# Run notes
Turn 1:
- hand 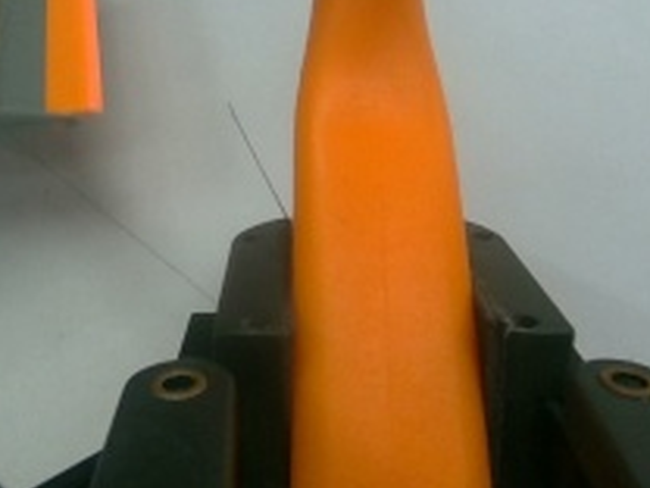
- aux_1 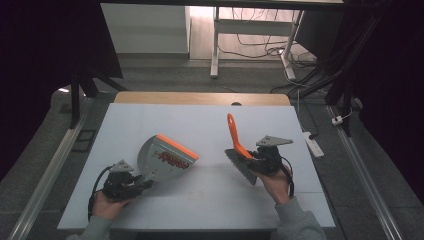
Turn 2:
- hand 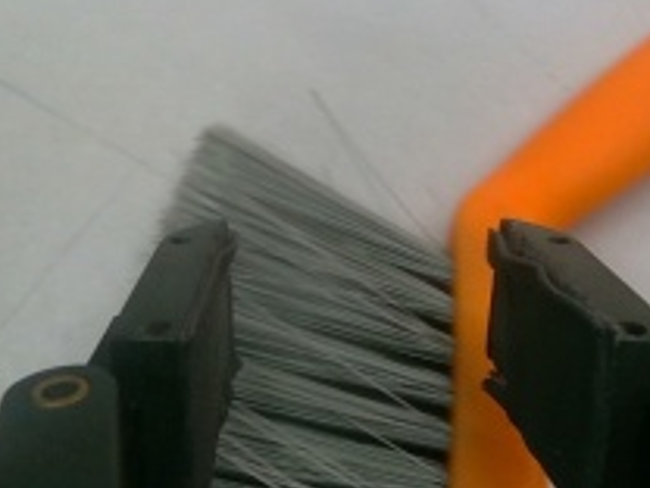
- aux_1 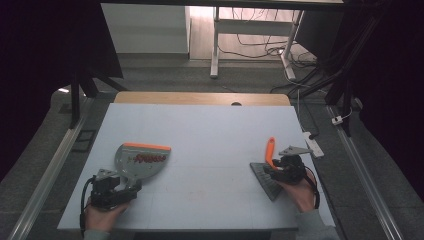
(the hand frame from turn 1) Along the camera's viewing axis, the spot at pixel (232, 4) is 32.1cm out.
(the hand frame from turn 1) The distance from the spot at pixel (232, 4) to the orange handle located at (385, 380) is 27.9cm.
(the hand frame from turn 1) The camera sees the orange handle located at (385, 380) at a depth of 7.9cm.
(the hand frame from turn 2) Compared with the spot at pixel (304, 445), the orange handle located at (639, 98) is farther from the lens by 2.9cm.
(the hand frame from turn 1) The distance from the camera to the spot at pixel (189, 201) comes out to 25.0cm.
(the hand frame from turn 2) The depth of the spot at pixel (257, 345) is 14.3cm.
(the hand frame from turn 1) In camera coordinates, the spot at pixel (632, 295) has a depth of 20.4cm.
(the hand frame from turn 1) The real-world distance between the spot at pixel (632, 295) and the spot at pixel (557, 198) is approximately 4.2cm.
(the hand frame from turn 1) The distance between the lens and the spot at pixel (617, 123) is 24.4cm.
